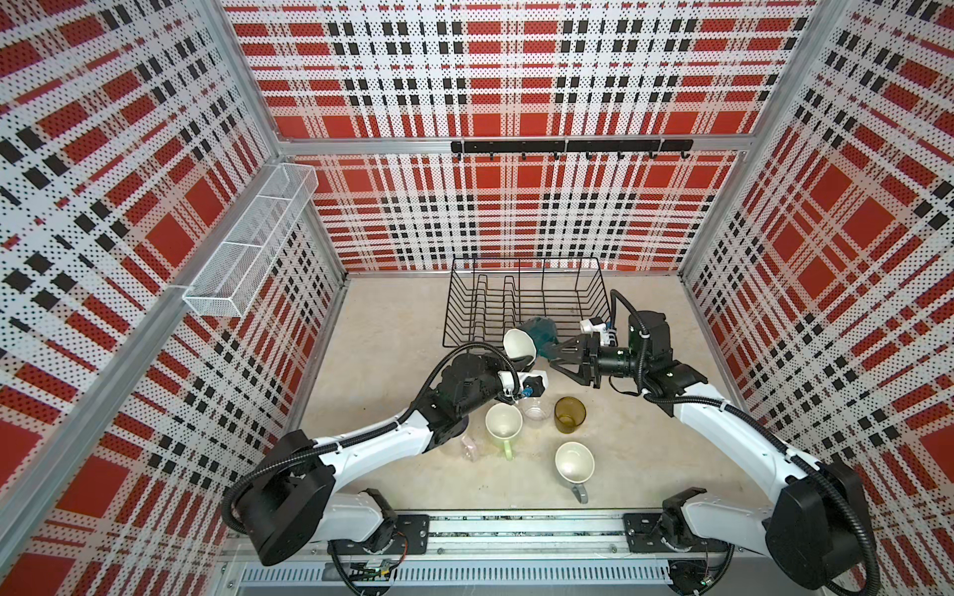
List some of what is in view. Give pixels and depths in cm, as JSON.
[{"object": "white grey-handled mug", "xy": [575, 462], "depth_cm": 85.1}, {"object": "aluminium base rail", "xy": [469, 551], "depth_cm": 74.6}, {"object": "amber glass cup", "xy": [570, 413], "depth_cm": 90.1}]
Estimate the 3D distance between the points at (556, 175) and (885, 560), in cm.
102.9
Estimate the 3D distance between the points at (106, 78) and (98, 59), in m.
0.023
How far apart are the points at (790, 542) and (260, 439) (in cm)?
100.5
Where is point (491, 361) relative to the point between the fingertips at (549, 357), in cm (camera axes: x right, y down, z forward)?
-11.9, 0.3, -2.9
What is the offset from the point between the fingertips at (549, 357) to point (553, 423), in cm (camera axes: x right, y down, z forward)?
2.9, 17.9, 13.9
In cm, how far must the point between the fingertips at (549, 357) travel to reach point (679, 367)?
24.2
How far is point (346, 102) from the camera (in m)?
0.848
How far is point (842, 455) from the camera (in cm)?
71.1
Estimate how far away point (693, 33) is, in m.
0.751
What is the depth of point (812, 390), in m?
0.777
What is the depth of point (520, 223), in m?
1.139
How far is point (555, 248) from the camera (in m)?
1.235
